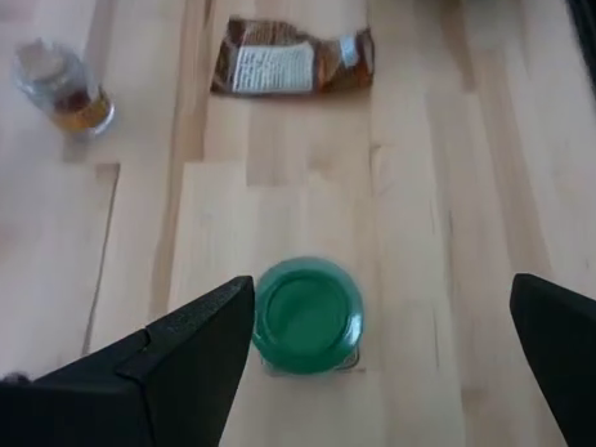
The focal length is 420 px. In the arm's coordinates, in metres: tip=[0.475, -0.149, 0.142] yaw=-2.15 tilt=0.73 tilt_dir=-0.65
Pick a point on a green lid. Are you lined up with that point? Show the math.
Green lid: pixel (309, 303)
Spot straight below the gripper: (365, 320)
Error right in the image: about -0.021 m
Error up in the image: about 0.007 m
Image right, in the arm's axes = (cos(yaw), sin(yaw)) = (cos(-2.15), sin(-2.15)) = (-0.547, -0.837)
Image up, in the arm's axes = (-sin(yaw), cos(yaw)) = (0.837, -0.547)
Move = error right * image right + error up * image up = -0.021 * (-0.547, -0.837) + 0.007 * (0.837, -0.547) = (0.017, 0.014) m
New position = tip + move = (0.475, -0.149) + (0.017, 0.014) = (0.492, -0.135) m
Length of the move = sqrt(0.017^2 + 0.014^2) = 0.022 m
Lined up (within 0.02 m)? 0.022 >= 0.02, so no
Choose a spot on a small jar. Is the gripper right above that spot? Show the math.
Small jar: pixel (54, 79)
Spot straight below the gripper: (365, 320)
Error right in the image: about -0.183 m
Error up in the image: about 0.152 m
Image right, in the arm's axes = (cos(yaw), sin(yaw)) = (cos(-2.15), sin(-2.15)) = (-0.547, -0.837)
Image up, in the arm's axes = (-sin(yaw), cos(yaw)) = (0.837, -0.547)
Move = error right * image right + error up * image up = -0.183 * (-0.547, -0.837) + 0.152 * (0.837, -0.547) = (0.227, 0.070) m
New position = tip + move = (0.475, -0.149) + (0.227, 0.070) = (0.702, -0.079) m
Length of the move = sqrt(0.227^2 + 0.070^2) = 0.238 m
Lined up (within 0.02 m)? 0.238 >= 0.02, so no
